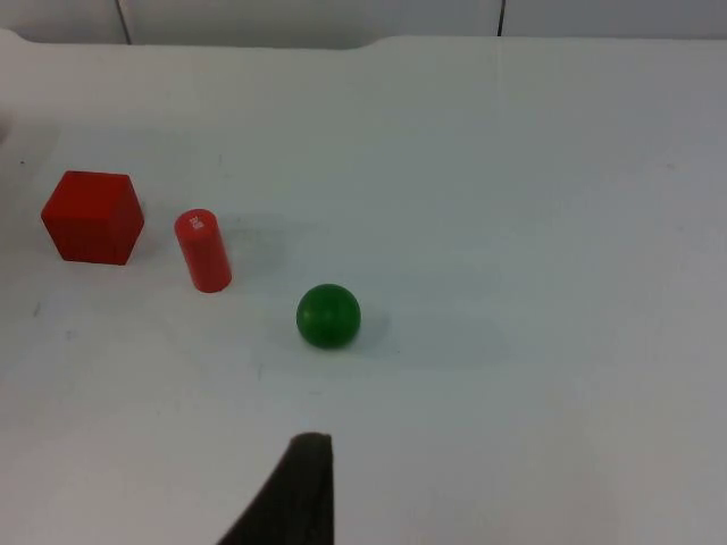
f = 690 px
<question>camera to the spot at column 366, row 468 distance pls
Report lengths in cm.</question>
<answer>The depth is 41.5 centimetres.</answer>
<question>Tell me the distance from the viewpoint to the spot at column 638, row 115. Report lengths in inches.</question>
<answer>Close to 25.1 inches.</answer>
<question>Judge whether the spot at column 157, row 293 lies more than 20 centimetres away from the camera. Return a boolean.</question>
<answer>true</answer>
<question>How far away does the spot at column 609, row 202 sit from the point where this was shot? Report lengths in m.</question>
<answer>About 0.562 metres from the camera.</answer>
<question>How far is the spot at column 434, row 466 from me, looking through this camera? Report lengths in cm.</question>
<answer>That's 41.5 centimetres.</answer>
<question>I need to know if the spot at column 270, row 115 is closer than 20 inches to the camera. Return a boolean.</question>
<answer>false</answer>
